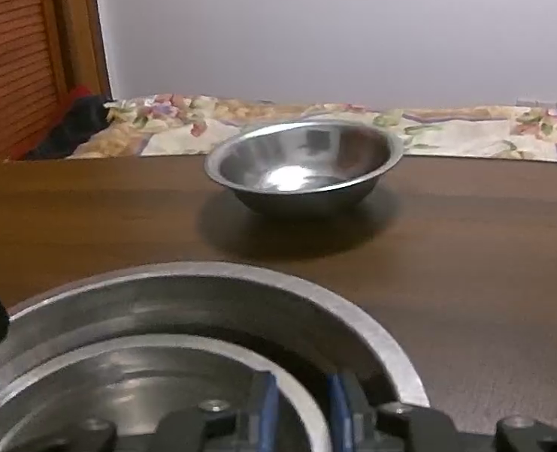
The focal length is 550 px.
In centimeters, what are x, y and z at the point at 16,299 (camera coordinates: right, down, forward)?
(-16.1, 4.3, 31.3)

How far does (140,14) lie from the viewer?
2235 mm

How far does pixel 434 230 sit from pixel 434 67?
184.8cm

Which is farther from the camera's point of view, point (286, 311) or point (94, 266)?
point (94, 266)

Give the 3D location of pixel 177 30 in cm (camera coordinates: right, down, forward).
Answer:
(-42.9, -82.4, 222.6)

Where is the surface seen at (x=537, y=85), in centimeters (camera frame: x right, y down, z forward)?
(97.4, -54.6, 191.9)

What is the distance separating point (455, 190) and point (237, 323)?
9.78 inches

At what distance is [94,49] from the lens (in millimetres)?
2255

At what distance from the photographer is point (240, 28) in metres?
2.151

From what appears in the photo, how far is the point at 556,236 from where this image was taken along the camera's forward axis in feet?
1.037

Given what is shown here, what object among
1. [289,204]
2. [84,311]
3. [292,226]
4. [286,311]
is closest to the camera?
[286,311]

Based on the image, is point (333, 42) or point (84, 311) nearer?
point (84, 311)

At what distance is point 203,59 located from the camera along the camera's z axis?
225.8 cm

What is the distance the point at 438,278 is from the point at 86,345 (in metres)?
0.184

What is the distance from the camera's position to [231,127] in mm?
1432

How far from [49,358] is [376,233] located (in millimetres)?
214

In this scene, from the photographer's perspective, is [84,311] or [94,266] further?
[94,266]

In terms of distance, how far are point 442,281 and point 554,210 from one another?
0.396ft

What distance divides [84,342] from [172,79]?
2.273 meters

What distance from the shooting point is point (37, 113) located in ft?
4.369

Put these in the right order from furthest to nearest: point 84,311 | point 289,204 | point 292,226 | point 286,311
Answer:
point 292,226, point 289,204, point 84,311, point 286,311

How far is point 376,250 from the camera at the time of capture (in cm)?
32.2

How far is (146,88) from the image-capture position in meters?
2.392
